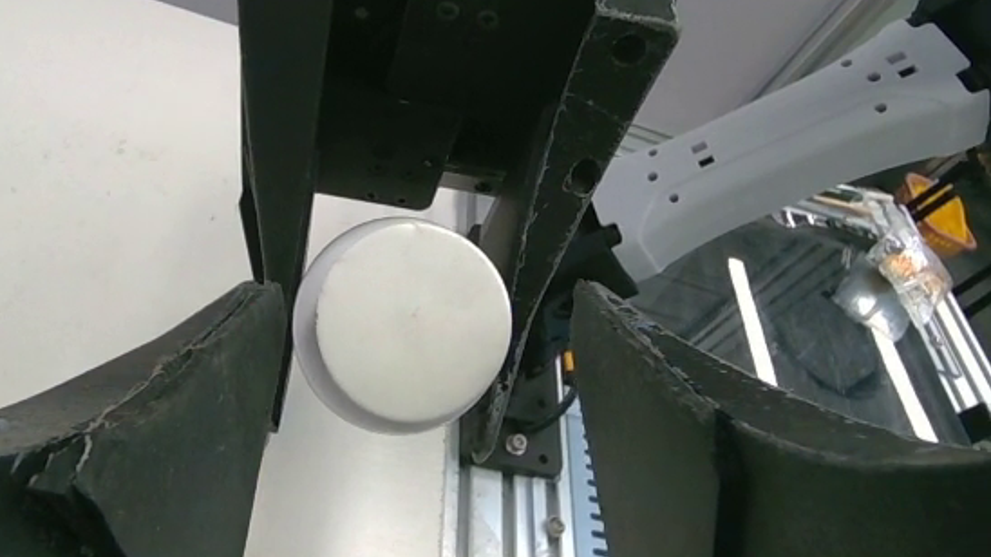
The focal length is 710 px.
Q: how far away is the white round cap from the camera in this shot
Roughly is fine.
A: 139 mm.
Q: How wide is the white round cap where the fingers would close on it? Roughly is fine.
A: 44 mm.
